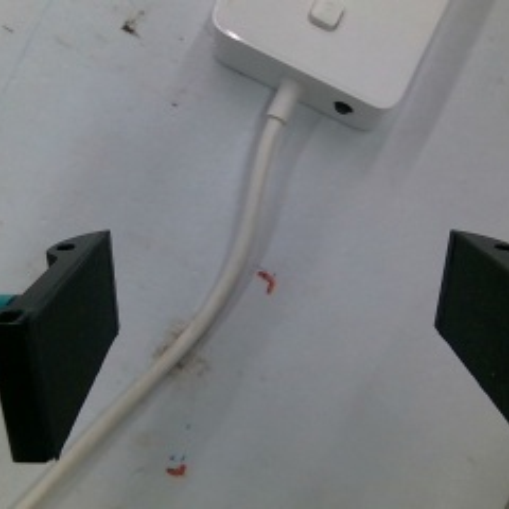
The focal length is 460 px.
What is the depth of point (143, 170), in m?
0.216
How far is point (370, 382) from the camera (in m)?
0.214
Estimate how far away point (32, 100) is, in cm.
21.7
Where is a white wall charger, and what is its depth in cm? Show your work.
Pixel: (342, 45)
Endpoints: (225, 64), (416, 64)
Size in pixels = 416 - 225 = 191 px
Actual size ≈ 8.3 cm
Depth = focal length · actual size / size in pixels = 460 · 8.3 / 191 = 20.0 cm
